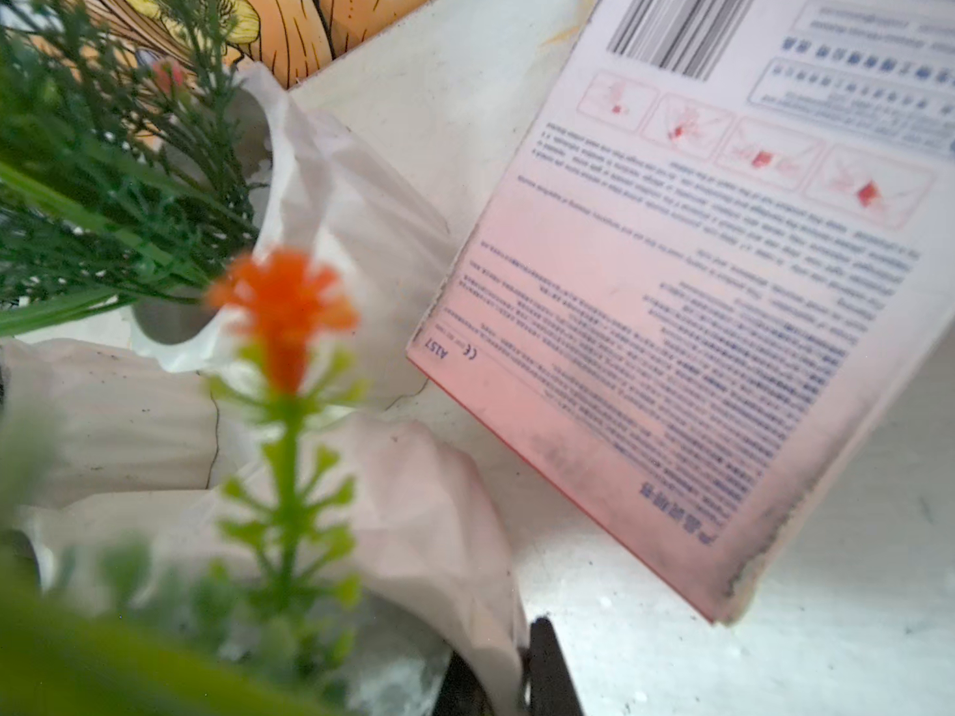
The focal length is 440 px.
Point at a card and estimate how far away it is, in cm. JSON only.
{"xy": [733, 268], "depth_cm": 9.2}
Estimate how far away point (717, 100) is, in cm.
9.8
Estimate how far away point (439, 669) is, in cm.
9.2
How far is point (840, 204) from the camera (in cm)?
8.6
